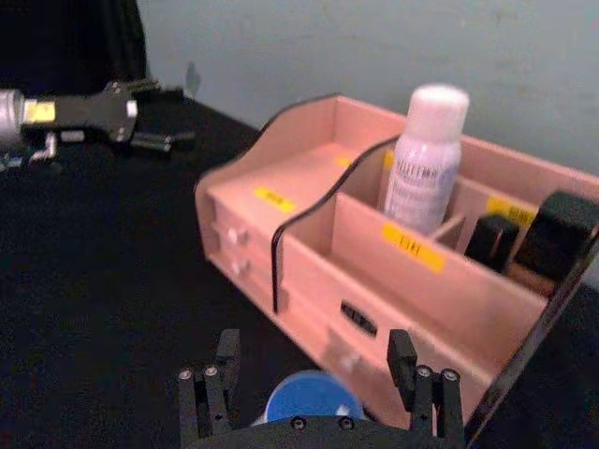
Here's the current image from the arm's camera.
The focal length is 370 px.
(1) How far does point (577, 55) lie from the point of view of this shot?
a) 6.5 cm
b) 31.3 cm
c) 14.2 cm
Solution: b)
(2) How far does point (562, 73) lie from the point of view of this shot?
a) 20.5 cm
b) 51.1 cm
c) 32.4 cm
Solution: c)
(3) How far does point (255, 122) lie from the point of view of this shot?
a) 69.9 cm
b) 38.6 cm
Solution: a)
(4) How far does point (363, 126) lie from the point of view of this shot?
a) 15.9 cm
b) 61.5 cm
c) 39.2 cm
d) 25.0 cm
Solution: c)
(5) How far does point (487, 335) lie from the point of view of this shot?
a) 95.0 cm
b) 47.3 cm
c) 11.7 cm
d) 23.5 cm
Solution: d)
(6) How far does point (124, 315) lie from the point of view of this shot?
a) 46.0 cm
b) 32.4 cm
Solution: b)
